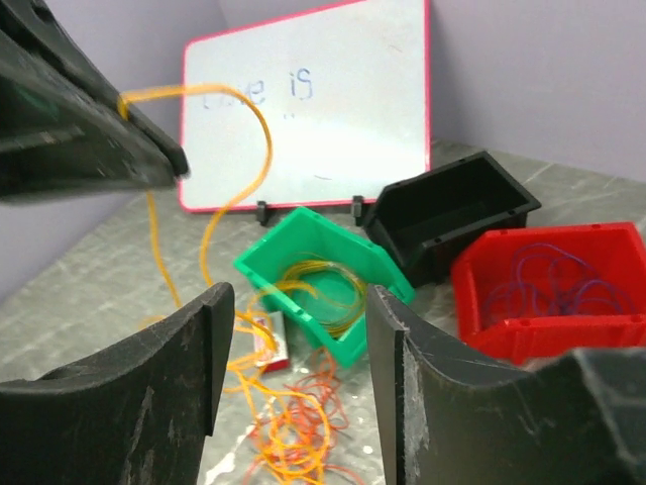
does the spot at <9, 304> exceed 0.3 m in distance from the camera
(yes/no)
yes

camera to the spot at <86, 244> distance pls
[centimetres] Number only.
75.6

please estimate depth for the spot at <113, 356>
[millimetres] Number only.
85

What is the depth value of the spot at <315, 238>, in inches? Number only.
22.9

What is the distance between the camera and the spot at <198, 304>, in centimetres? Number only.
11.9

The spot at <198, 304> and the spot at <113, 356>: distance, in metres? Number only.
0.035

